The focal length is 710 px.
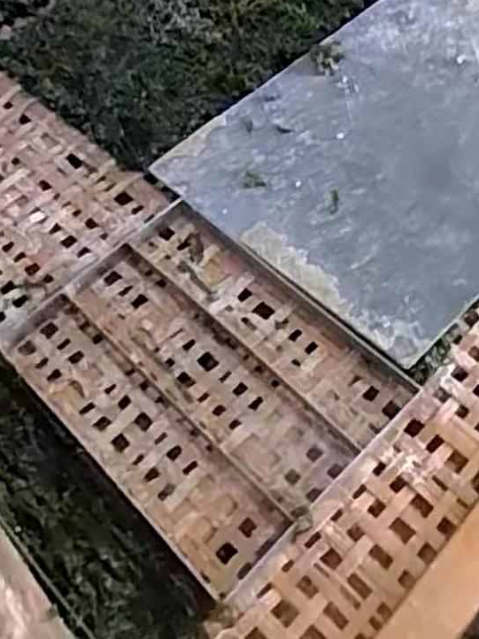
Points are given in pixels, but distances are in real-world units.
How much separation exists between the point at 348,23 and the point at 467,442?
42.2 centimetres

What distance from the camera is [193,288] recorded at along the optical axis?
0.553 metres

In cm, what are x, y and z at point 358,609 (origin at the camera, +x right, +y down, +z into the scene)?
(7.1, 16.9, 43.6)

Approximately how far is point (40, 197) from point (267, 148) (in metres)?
0.200

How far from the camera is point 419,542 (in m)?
0.449

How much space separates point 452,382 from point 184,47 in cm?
41.1

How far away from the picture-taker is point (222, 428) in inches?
19.50

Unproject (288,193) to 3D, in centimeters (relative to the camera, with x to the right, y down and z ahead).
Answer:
(4.0, -10.4, 56.7)

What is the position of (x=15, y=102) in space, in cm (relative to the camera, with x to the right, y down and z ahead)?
(-21.3, -21.0, 67.6)

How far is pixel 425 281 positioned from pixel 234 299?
5.66 inches

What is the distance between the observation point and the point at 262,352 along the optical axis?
0.517 m

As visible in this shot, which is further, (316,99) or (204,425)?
(316,99)

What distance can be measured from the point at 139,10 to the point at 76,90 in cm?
12.3

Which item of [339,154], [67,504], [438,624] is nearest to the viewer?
[438,624]

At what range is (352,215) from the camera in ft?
1.798

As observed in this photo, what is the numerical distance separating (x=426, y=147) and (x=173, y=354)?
0.882ft

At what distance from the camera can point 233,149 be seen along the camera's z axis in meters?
0.596

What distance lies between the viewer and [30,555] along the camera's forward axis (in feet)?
1.482

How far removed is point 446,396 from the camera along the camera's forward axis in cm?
48.7

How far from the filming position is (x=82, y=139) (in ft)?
2.094

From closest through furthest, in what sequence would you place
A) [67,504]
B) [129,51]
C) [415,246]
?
1. [67,504]
2. [415,246]
3. [129,51]

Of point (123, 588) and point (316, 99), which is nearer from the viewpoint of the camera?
point (123, 588)

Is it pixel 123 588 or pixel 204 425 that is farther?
pixel 204 425
